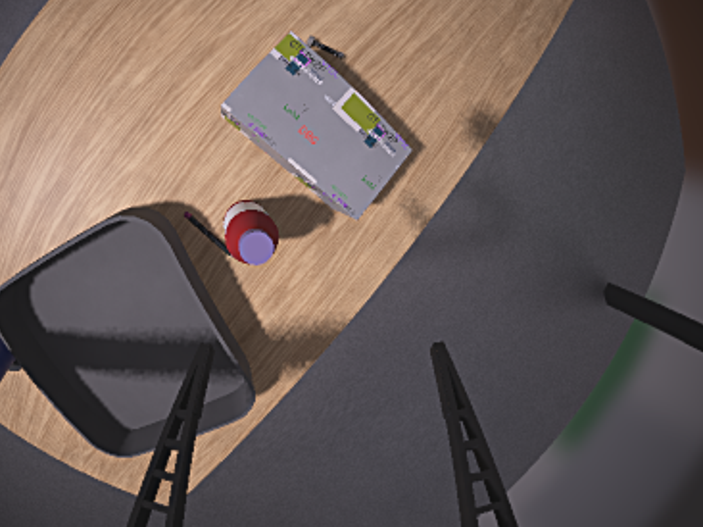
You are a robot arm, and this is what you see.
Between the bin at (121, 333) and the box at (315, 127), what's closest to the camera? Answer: the box
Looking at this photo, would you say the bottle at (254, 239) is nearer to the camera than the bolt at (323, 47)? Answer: yes
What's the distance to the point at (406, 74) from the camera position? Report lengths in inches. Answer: 15.5 in
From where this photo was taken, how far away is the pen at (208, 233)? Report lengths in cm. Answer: 35.6 cm
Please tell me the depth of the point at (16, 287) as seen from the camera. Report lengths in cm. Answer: 26.7 cm
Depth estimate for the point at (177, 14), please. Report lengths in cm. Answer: 26.0 cm
